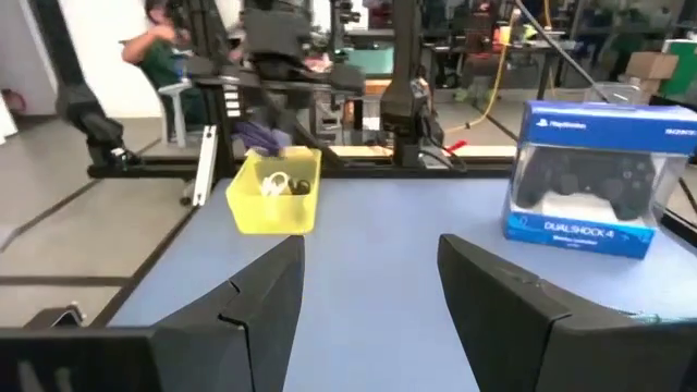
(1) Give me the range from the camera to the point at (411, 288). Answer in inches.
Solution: 16.1
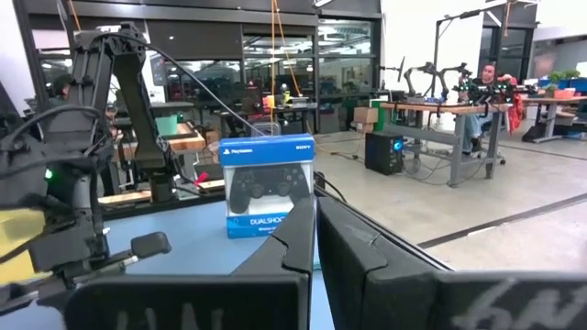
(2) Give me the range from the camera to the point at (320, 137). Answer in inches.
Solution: 213.2
